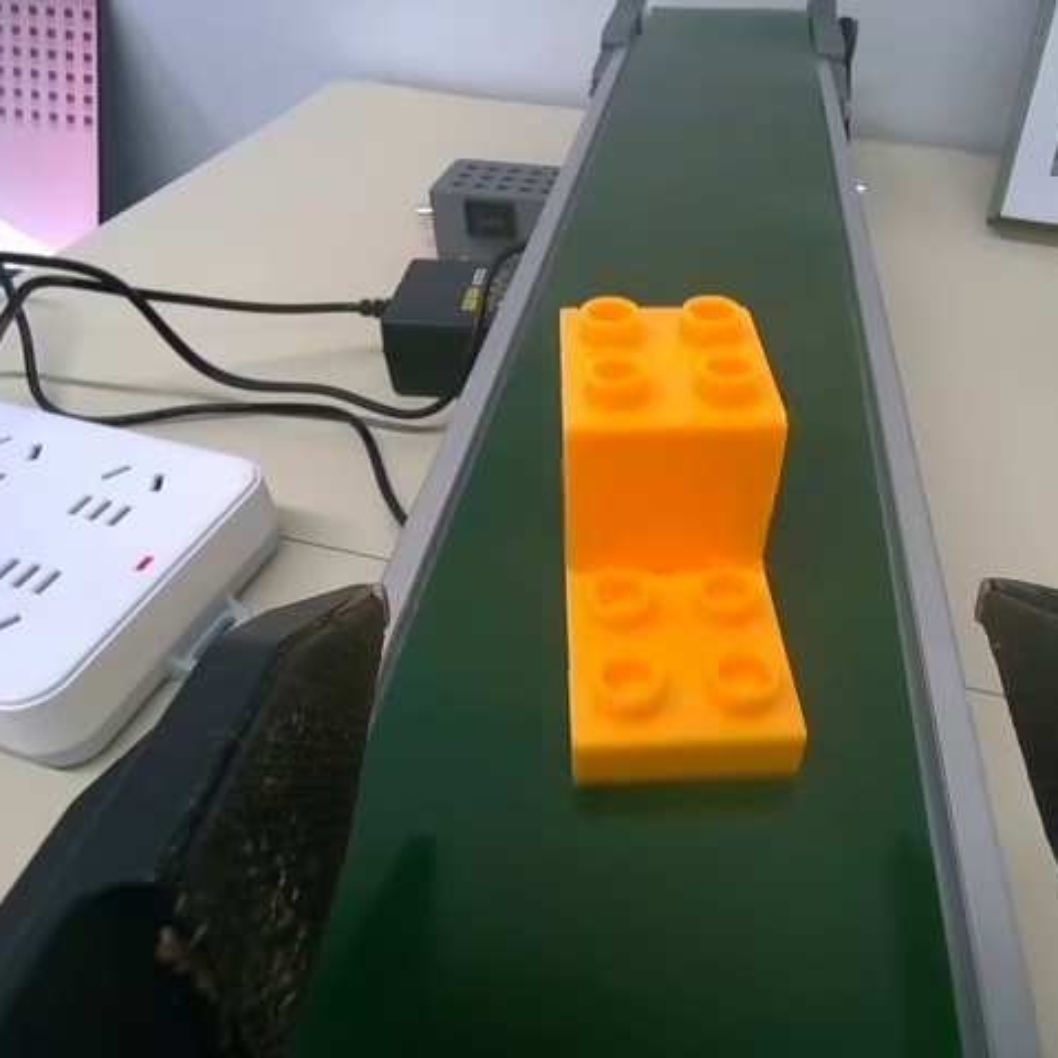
### I'd like to know the width of the block.
30 millimetres

### Length of the block?
73 millimetres

### i need the depth for the white power strip
218 millimetres

